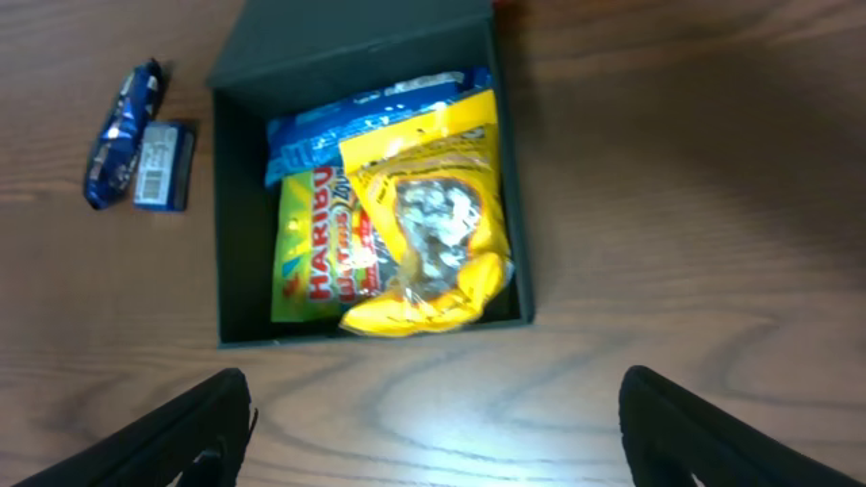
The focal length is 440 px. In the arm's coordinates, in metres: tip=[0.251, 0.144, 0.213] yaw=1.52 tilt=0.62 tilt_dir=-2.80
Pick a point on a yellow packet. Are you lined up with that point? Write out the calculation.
Yellow packet: at (422, 164)
Where the gripper would land if lowered vertically: (514, 335)
Gap right in the picture ≈ -0.046 m
Gap up in the picture ≈ 0.105 m
Picture right, in the arm's axes = (cos(yaw), sin(yaw)) = (cos(1.52), sin(1.52)) = (0.051, 0.999)
Picture up, in the arm's axes = (-sin(yaw), cos(yaw)) = (-0.999, 0.051)
Move = gap right · picture right + gap up · picture up = -0.046 · (0.051, 0.999) + 0.105 · (-0.999, 0.051) = (-0.107, -0.041) m
New position = tip + move = (0.251, 0.144) + (-0.107, -0.041) = (0.144, 0.103) m
Distance to move = √((-0.107)² + (-0.041)²) = 0.115 m
Lined up (within 0.02 m)? 0.115 ≥ 0.02, so no
